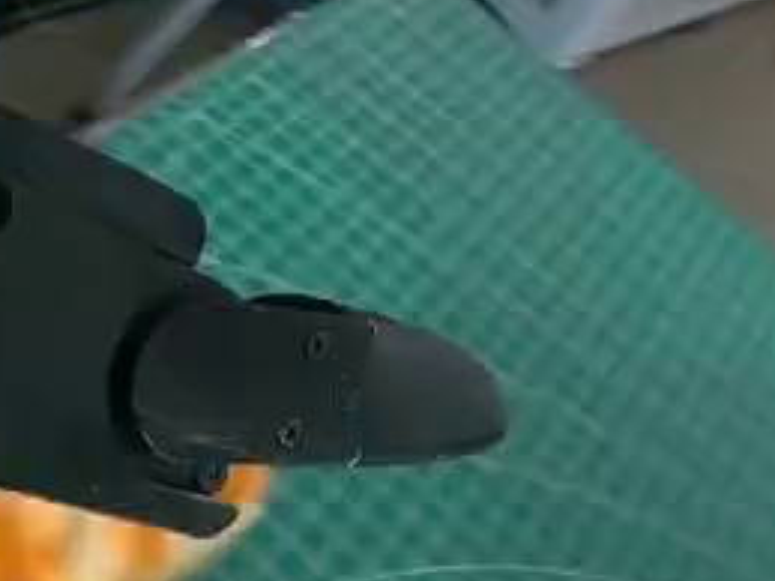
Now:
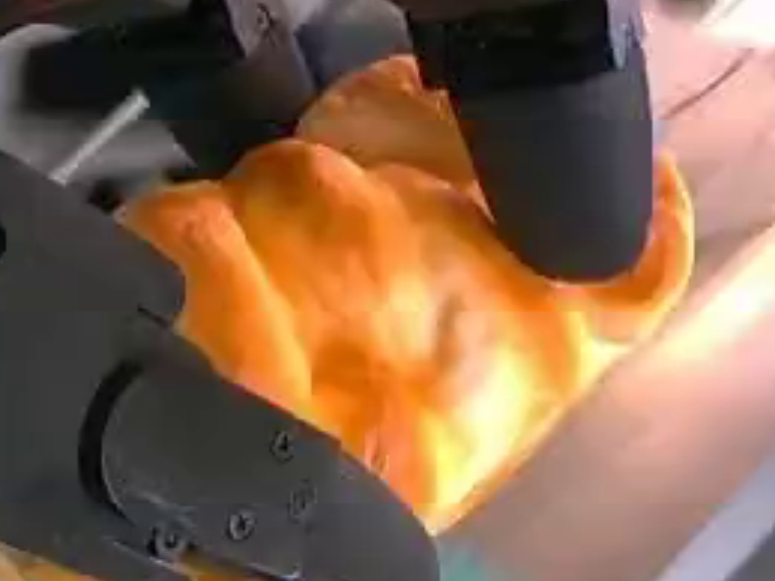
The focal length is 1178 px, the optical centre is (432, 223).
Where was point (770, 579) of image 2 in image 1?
out of view
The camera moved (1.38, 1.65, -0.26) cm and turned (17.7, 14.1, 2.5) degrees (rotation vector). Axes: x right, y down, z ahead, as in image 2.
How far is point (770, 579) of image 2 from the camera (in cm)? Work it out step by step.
Match in image 1: out of view, so can't triangulate
Estimated depth: about 135.0 cm
